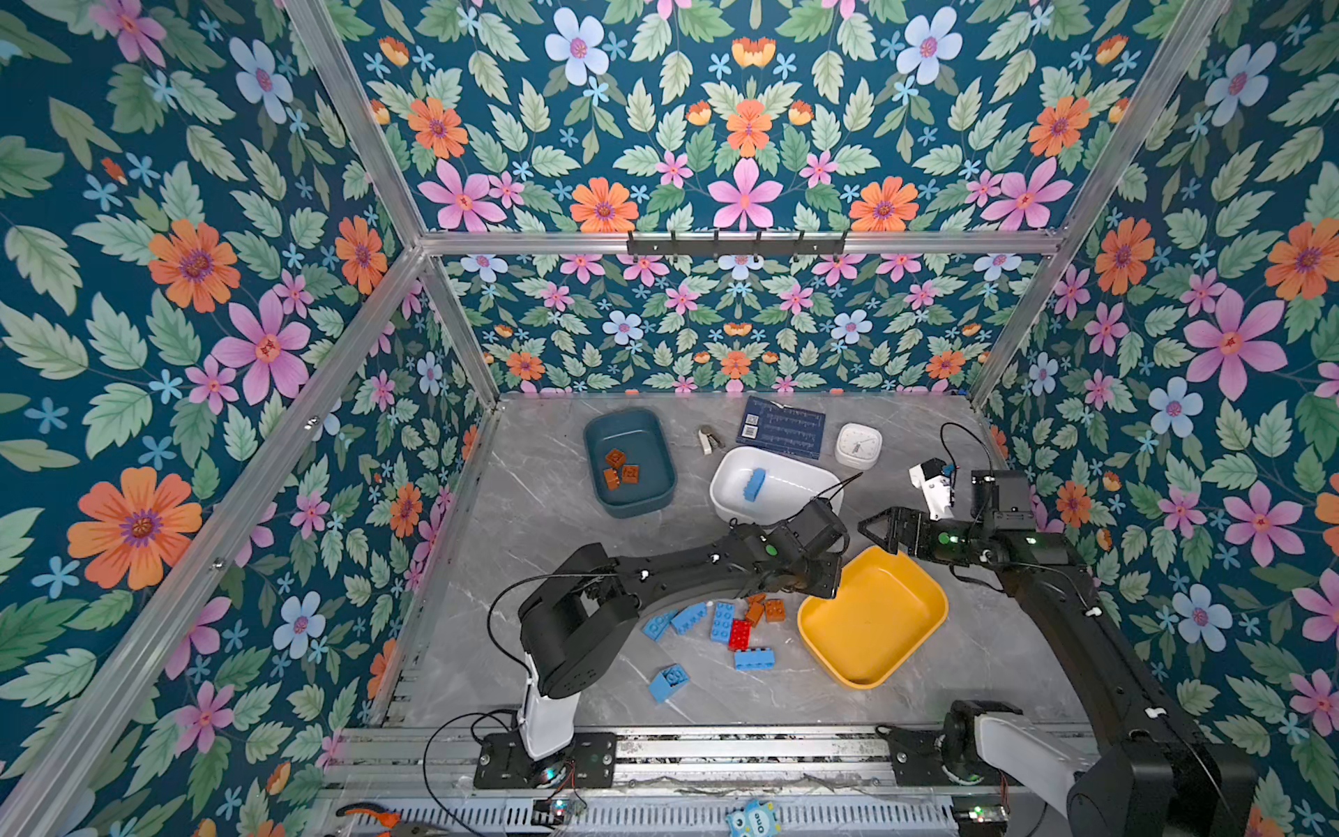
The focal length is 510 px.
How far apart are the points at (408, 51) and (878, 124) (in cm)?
70.3
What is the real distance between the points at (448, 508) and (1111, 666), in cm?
110.6
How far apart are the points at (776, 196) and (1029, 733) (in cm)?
85.9
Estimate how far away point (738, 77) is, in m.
0.749
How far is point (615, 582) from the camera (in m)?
0.495
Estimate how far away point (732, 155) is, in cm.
83.9
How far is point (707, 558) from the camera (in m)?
0.562
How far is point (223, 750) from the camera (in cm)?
59.4
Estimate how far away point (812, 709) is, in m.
0.804
